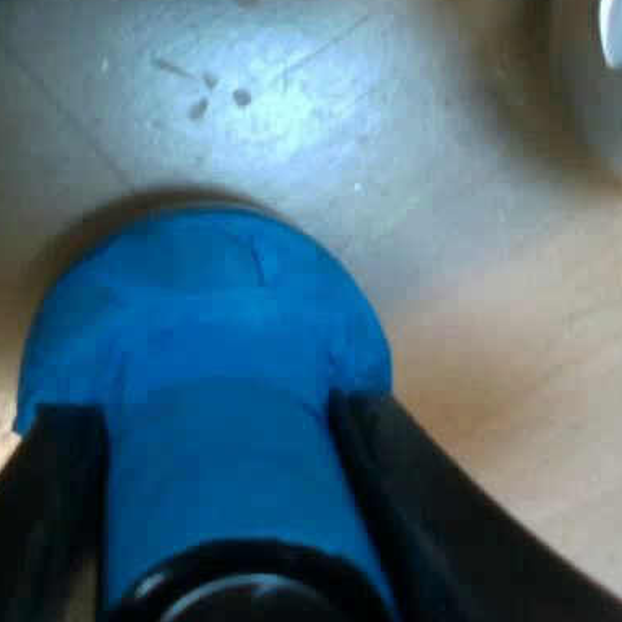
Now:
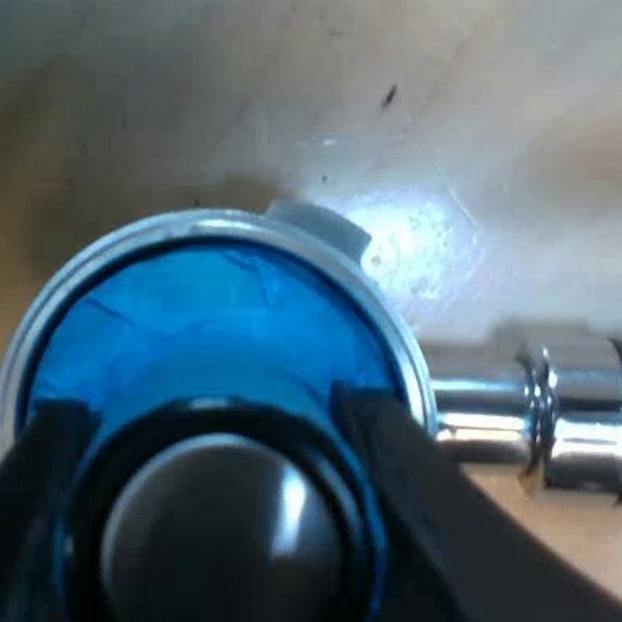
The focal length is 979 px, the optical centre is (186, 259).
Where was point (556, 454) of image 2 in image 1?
out of view
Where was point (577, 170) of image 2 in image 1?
out of view
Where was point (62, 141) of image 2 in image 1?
out of view
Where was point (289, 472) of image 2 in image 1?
moved
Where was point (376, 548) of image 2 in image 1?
on the gripper
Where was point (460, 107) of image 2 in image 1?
out of view
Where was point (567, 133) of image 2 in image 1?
out of view
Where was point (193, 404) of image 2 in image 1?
on the gripper
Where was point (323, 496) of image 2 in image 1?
on the gripper
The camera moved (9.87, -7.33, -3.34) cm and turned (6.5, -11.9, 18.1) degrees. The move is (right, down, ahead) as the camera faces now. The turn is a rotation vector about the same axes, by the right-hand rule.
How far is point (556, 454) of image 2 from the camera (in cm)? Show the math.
In image 1: out of view, so can't triangulate
Estimated depth ≈ 13.6 cm
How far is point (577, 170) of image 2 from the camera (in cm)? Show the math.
In image 1: out of view, so can't triangulate
Estimated depth ≈ 15.9 cm
